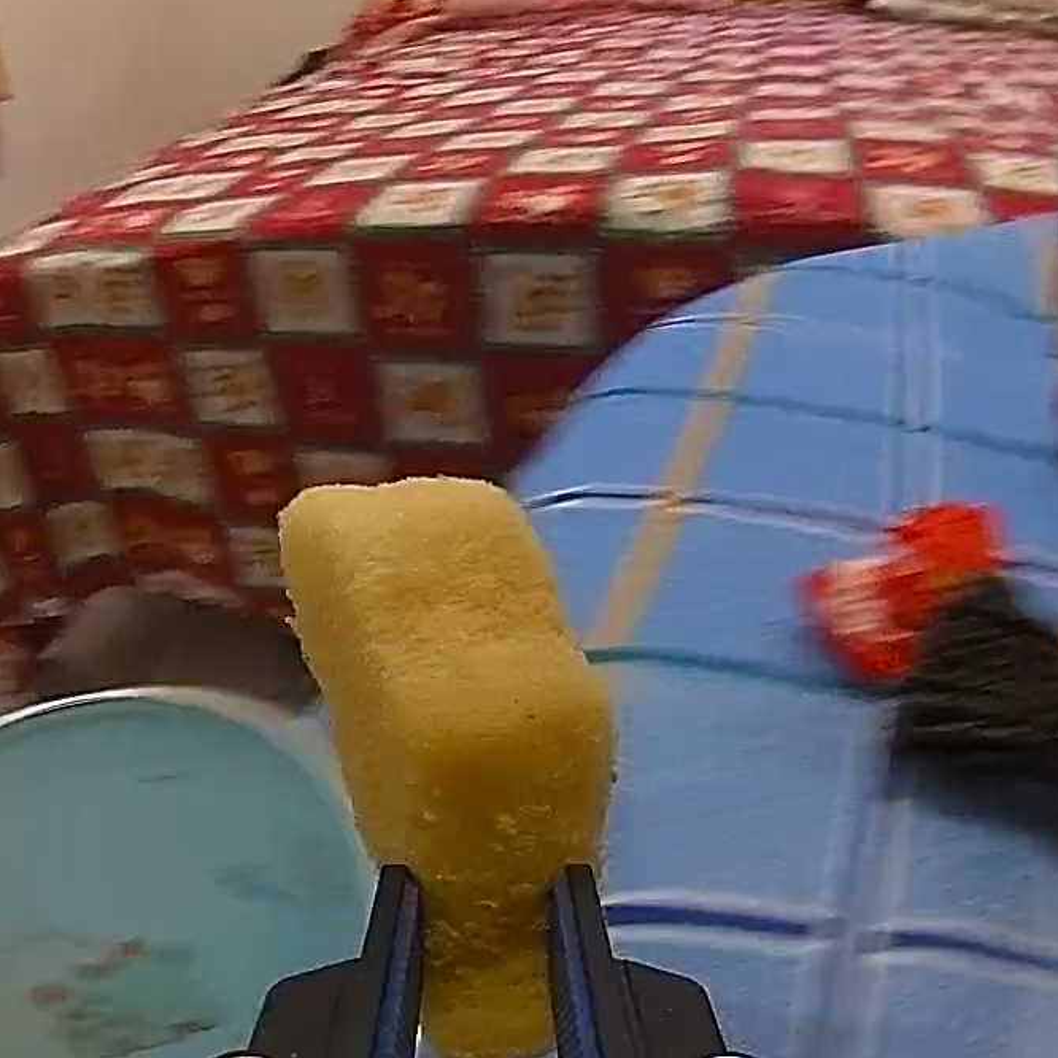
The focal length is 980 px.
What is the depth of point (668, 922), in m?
0.21
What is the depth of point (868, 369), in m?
0.39
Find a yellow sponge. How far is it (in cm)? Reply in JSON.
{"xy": [467, 710], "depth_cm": 11.4}
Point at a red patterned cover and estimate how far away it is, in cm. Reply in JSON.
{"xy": [380, 274], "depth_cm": 75.0}
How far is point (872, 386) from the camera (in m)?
0.38
